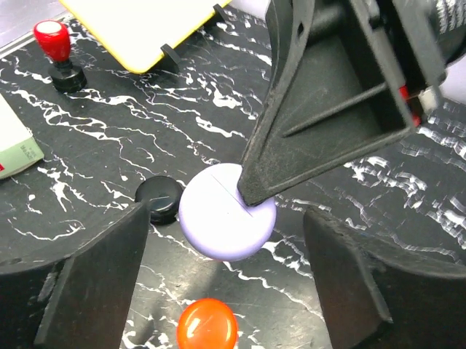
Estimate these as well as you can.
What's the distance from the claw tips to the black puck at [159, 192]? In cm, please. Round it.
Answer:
Approximately 15cm.
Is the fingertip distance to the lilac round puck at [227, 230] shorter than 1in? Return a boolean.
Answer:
True
